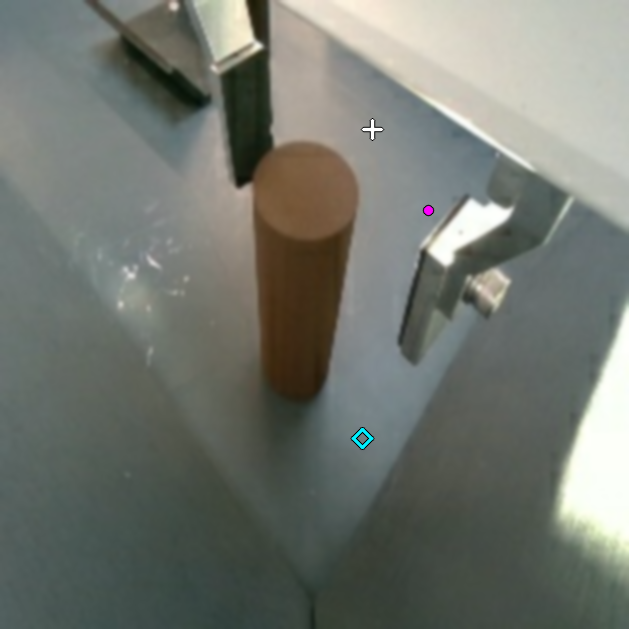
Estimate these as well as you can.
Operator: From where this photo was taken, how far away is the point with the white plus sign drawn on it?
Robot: roughly 32.1 centimetres
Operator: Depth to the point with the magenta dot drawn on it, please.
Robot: roughly 28.4 centimetres
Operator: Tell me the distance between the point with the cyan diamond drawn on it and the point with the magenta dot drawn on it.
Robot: roughly 14.6 centimetres
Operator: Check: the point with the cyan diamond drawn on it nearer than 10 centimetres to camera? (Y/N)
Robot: N
